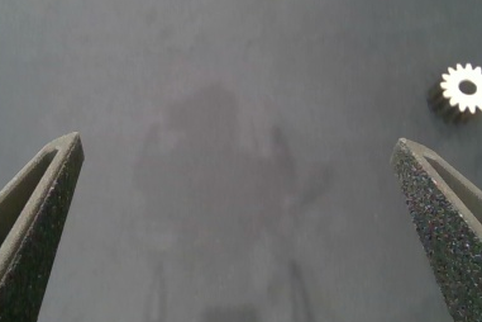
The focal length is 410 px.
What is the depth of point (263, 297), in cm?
31.6
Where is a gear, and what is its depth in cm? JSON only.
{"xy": [463, 95], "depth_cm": 32.8}
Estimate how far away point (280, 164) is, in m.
0.347
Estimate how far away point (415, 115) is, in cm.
35.3
